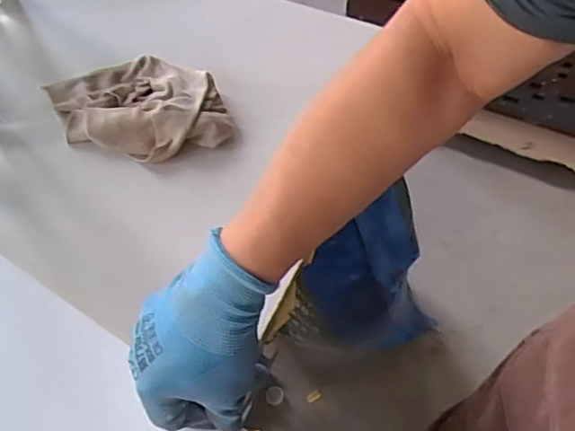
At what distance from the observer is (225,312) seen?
13.96 inches

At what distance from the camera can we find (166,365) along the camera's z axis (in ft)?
1.199

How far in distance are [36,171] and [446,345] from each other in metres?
1.088

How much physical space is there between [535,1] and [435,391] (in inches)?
47.09

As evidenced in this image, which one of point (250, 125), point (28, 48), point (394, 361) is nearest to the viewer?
point (250, 125)

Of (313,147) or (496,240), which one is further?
(496,240)

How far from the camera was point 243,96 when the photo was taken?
0.675m

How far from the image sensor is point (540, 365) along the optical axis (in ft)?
1.724

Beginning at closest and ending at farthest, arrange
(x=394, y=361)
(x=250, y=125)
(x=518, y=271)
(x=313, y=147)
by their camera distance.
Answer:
1. (x=313, y=147)
2. (x=250, y=125)
3. (x=394, y=361)
4. (x=518, y=271)

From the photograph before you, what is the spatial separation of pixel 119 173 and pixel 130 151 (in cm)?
2.7

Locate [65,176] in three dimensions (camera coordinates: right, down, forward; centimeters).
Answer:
(-23.1, -4.1, 59.8)

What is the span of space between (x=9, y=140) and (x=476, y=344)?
1.158m

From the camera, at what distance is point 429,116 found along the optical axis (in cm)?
34.9

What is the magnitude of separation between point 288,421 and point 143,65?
850mm

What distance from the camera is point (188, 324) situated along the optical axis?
0.361 m

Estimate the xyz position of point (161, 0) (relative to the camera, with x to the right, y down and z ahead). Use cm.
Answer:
(-17.8, -30.3, 81.3)

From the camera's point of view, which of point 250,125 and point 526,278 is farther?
point 526,278

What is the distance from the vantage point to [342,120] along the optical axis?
34.8 cm

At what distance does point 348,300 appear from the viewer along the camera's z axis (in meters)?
0.855

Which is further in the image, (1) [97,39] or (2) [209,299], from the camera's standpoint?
(1) [97,39]

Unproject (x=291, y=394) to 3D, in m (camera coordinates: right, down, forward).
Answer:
(0.009, 0.396, 1.275)

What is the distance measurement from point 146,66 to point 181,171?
153 mm

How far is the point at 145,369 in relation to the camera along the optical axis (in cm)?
37.1
